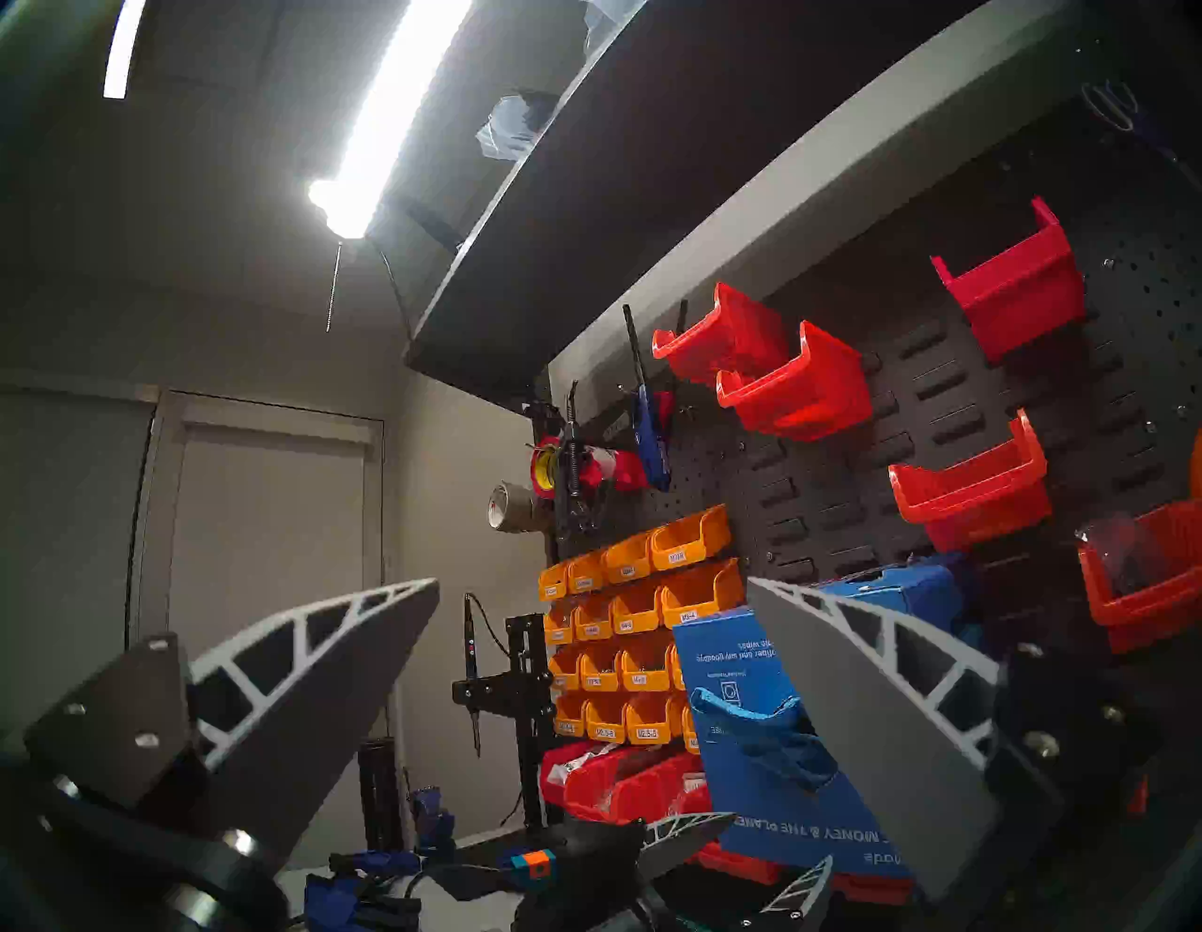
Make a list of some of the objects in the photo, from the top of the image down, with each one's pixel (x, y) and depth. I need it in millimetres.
fluorescent ceiling light: [426, 29]; 502 mm
clear plastic bag: [514, 125]; 540 mm
red plastic bin: [741, 334]; 496 mm
red plastic bin: [822, 391]; 400 mm
blue-handled tool: [649, 435]; 606 mm
red plastic bin: [999, 491]; 261 mm
orange plastic bin: [697, 537]; 640 mm
orange plastic bin: [629, 559]; 692 mm
orange plastic bin: [704, 590]; 618 mm
orange plastic bin: [634, 608]; 683 mm
orange plastic bin: [590, 622]; 738 mm
blue cardboard box: [728, 654]; 320 mm
orange plastic bin: [643, 664]; 654 mm
orange plastic bin: [598, 671]; 721 mm
blue cloth: [776, 741]; 266 mm

